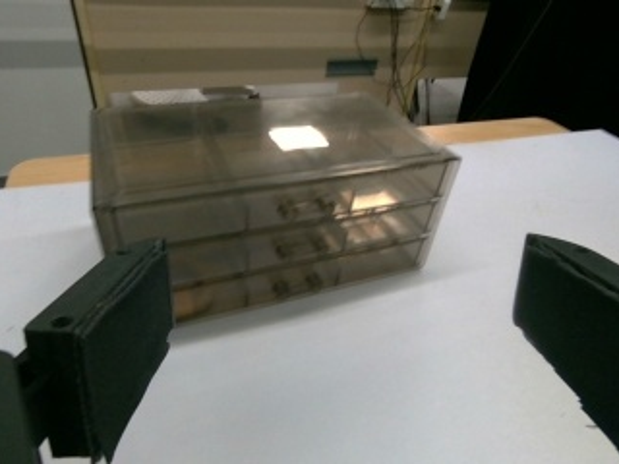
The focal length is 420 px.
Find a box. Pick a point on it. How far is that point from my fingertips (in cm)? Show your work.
Where the fingertips would meet: pixel (334, 260), depth ≈ 11.4 cm
Box: pixel (287, 188), depth ≈ 24.8 cm
Forward = object depth - fingertip depth = 24.8 - 11.4 = 13.4 cm
Right of the fingertips ≈ -1.6 cm
Down from the fingertips ≈ -3.3 cm
Straight-line distance = √(forward² + right² + down²) = √(13.4² + (-1.6)² + (-3.3)²) = 13.9 cm
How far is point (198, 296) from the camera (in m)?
0.273
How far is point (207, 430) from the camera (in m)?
0.230
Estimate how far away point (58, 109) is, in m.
1.265
